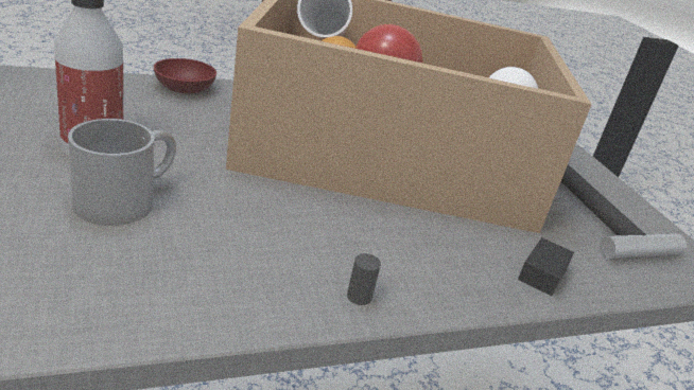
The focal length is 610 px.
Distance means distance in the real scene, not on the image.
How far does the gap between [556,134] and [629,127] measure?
1.726 metres

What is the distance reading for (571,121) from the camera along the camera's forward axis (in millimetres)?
650

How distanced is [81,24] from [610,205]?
0.643 m

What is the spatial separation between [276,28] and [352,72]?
0.189 m

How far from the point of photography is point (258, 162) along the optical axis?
2.351 ft

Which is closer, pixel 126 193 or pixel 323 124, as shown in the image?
pixel 126 193

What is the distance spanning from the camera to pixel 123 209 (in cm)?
59.6

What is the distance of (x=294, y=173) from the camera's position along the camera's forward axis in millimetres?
719

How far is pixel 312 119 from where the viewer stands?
68.2 cm

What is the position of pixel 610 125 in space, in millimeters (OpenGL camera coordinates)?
(964, 254, -2187)

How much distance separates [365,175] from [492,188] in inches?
5.83

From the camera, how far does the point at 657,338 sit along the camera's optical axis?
1.819 m

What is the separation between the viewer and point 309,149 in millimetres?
701

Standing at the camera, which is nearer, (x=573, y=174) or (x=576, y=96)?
(x=576, y=96)

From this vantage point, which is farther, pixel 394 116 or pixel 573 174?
pixel 573 174

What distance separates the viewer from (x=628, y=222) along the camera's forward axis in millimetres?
735

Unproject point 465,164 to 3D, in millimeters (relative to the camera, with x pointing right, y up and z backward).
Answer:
(134, 34, -690)
